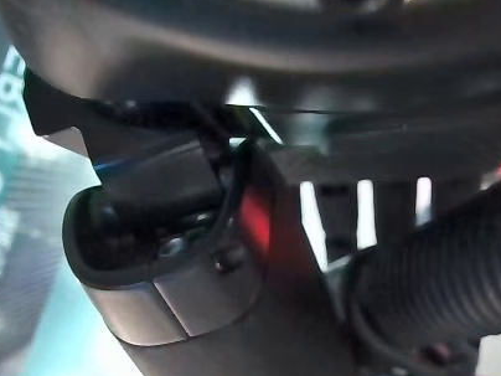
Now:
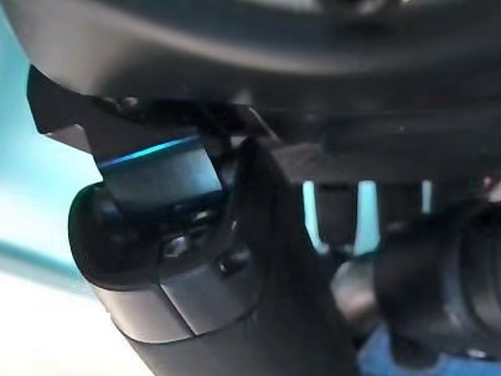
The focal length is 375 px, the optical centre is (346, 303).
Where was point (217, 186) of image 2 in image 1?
moved
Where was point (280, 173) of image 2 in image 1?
on the gripper
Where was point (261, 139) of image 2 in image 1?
on the gripper
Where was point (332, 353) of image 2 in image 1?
on the gripper
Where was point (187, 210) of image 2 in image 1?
on the gripper
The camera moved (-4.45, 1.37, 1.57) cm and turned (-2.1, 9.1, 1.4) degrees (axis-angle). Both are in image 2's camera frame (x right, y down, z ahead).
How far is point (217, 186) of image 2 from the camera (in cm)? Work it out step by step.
In image 1: it moved, so can't triangulate
Depth: about 5.9 cm
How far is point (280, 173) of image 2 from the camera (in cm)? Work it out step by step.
In image 1: it moves with the camera, so can't triangulate
Depth: about 6.9 cm
